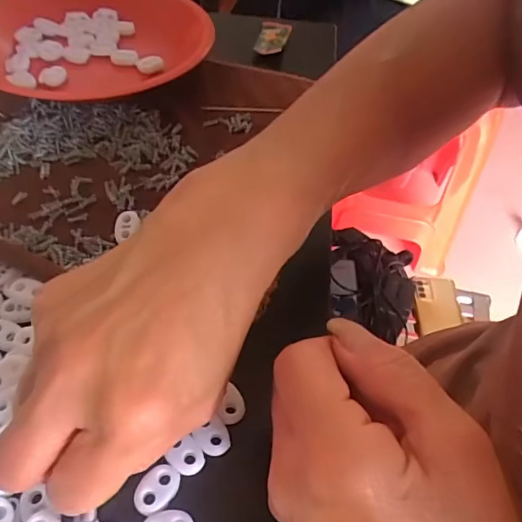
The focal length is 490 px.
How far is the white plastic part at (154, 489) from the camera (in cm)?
21.6
